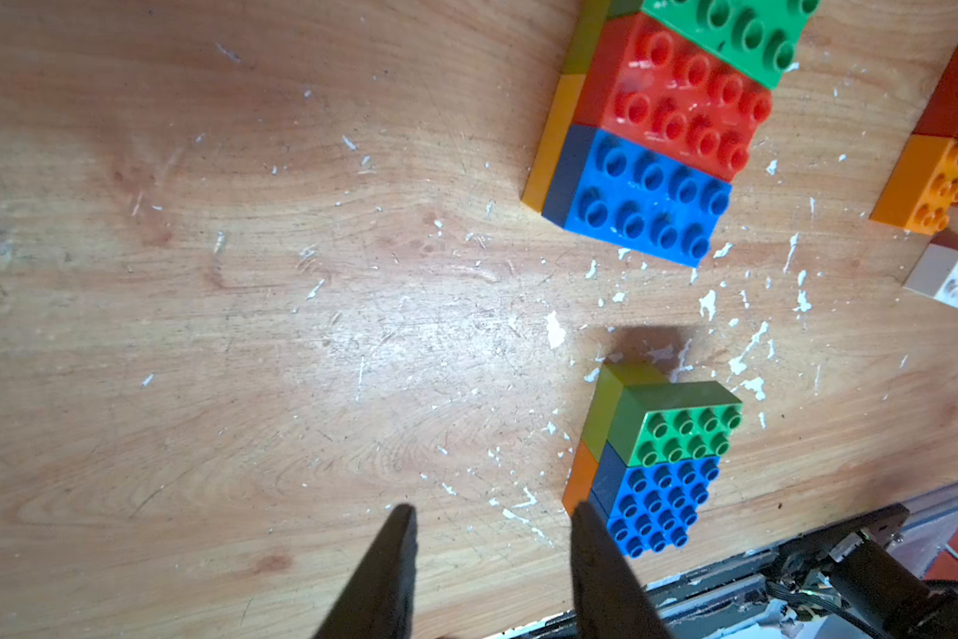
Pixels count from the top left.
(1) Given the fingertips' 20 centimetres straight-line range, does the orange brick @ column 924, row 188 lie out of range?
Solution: Yes
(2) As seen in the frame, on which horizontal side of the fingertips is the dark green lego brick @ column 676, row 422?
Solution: Right
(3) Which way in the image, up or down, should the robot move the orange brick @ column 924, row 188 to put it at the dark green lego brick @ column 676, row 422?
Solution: Down
